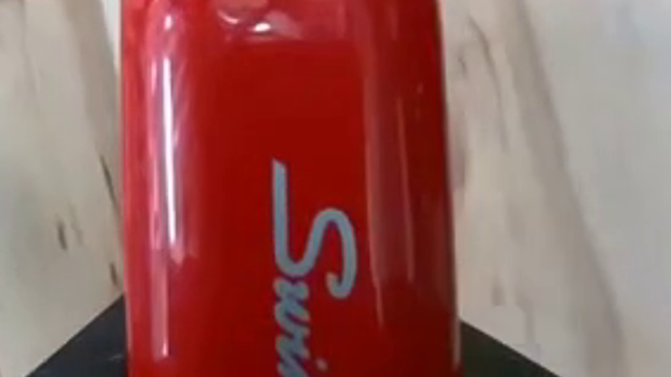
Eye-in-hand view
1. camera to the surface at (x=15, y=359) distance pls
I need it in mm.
172 mm
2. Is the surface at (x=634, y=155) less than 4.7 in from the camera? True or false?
false
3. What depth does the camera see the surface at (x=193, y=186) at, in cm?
6.3 cm
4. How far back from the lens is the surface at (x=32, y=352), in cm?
17.3 cm
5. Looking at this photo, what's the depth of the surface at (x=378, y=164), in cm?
6.5 cm
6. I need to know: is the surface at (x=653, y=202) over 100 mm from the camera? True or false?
true
